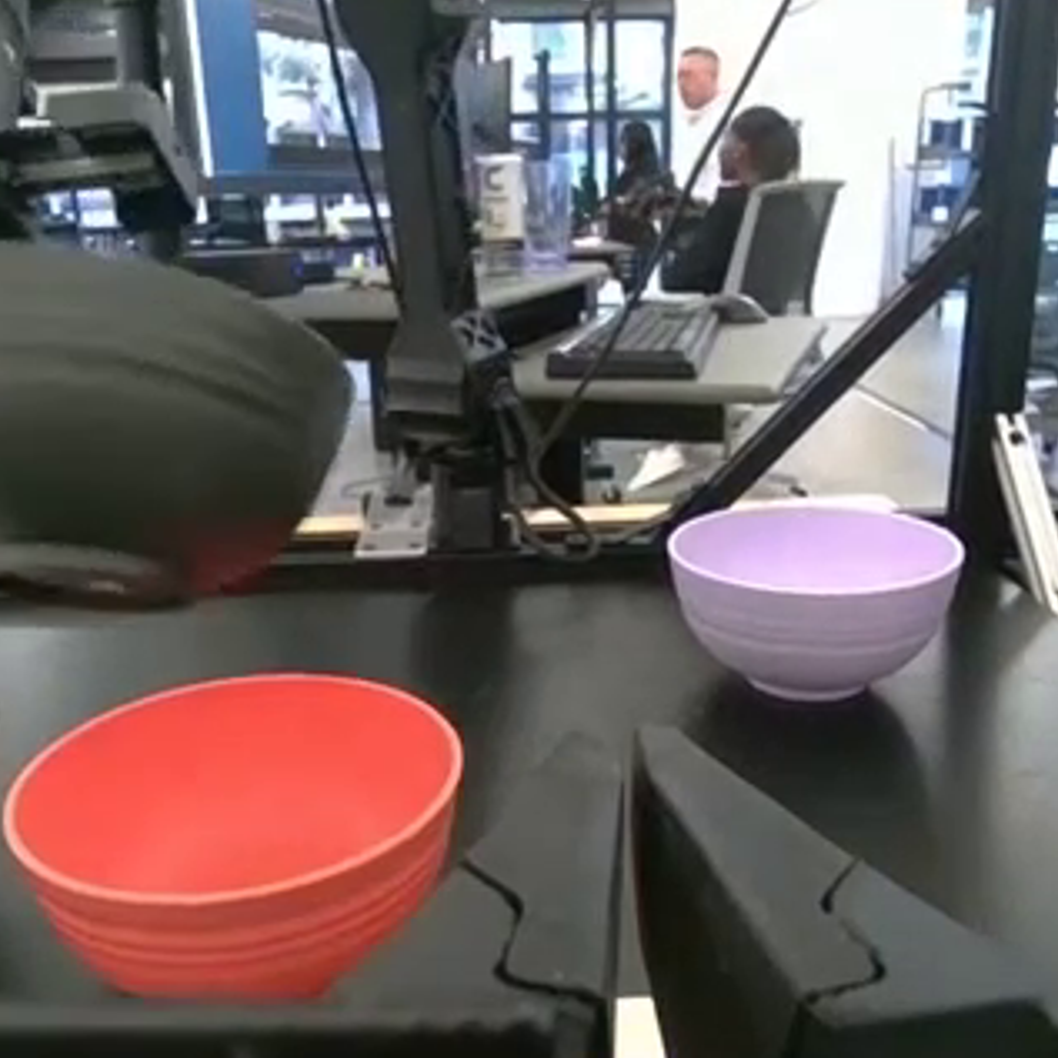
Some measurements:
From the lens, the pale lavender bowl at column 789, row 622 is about 51.7 cm away.
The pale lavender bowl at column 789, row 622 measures 12.9 cm across.
